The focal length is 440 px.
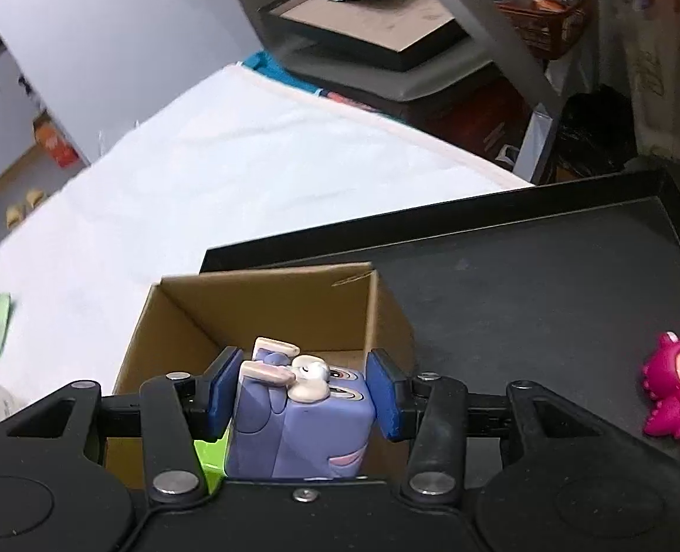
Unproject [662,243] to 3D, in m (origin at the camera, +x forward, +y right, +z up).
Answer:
(0.272, 0.253, 0.020)

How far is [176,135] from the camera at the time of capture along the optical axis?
62.6 centimetres

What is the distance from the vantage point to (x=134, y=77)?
1388 mm

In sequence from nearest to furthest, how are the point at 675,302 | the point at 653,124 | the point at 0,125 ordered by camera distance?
the point at 675,302
the point at 653,124
the point at 0,125

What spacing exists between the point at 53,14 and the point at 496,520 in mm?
1727

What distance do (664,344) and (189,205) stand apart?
489 mm

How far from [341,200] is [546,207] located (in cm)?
19.1

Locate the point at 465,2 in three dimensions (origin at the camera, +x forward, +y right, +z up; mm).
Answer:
(383, 139, 286)

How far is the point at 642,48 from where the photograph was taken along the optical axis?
0.42m

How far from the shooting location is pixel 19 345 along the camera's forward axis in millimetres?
442

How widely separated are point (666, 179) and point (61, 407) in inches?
15.49

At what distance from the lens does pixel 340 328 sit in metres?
0.28

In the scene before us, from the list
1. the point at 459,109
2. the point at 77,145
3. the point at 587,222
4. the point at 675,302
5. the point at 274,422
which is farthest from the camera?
the point at 77,145

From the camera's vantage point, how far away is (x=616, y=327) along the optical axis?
0.26 meters

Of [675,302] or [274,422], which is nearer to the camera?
[274,422]

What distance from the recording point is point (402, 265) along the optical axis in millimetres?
345

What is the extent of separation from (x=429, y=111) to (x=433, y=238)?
0.950 ft

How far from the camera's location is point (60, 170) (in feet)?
6.22

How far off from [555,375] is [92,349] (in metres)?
0.42

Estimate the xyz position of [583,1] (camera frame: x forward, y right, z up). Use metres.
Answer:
(0.446, 0.348, 0.368)

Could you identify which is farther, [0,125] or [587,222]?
[0,125]

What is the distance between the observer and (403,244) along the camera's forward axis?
356 millimetres

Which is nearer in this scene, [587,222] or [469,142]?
[587,222]
